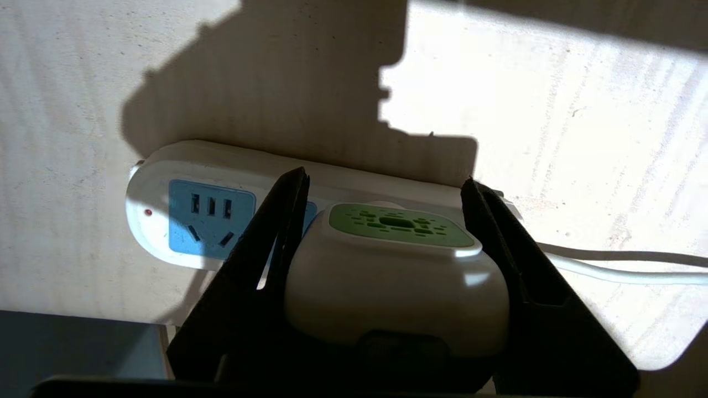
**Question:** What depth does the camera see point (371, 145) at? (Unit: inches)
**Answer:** The range from the camera to point (371, 145) is 6.3 in.

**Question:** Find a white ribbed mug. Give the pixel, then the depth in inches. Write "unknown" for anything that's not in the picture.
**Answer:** unknown

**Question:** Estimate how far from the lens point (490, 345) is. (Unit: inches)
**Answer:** Along the camera's viewing axis, point (490, 345) is 2.9 in out.

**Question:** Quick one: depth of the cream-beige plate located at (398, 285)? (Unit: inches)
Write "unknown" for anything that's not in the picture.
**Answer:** unknown

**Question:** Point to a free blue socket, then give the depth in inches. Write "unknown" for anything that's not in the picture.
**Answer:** (207, 221), 6.0 in

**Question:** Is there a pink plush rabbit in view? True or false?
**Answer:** false

